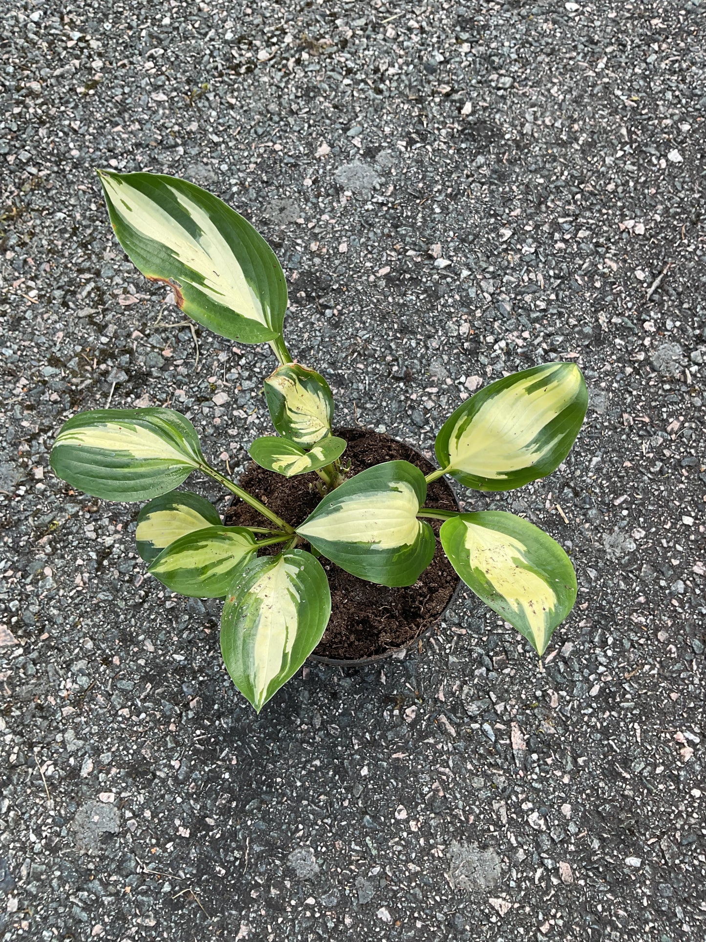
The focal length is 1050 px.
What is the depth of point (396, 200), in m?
0.919
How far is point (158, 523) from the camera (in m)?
0.653
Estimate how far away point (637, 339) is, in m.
0.885
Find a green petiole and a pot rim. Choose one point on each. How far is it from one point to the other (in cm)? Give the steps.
Green petiole: at (246, 498), depth ≈ 64.9 cm
Pot rim: at (427, 629), depth ≈ 71.3 cm
Difference across the image ≈ 14.7 cm
Depth difference = 71.3 - 64.9 = 6.4 cm
Straight-line distance = √(difference across the image² + depth difference²) = √(14.7² + 6.4²) = 16.0 cm
